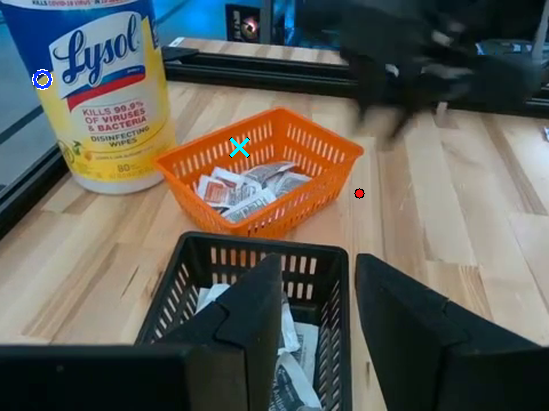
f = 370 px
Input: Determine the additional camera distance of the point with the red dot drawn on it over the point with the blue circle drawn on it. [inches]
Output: Roughly 3.3 in.
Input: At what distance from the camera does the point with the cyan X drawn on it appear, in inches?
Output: Roughly 15.0 in.
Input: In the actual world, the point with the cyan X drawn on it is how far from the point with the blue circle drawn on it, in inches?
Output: Roughly 6.9 in.
